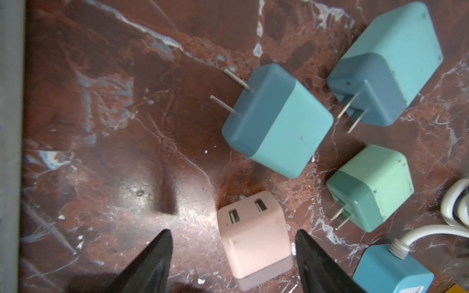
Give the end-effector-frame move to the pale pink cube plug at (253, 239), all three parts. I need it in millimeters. right by 11 mm, then down by 1 mm, then forward by 1 mm
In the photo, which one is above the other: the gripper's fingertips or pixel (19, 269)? the gripper's fingertips
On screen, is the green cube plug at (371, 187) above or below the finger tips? above
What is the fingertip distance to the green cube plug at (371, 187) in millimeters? ~93 mm
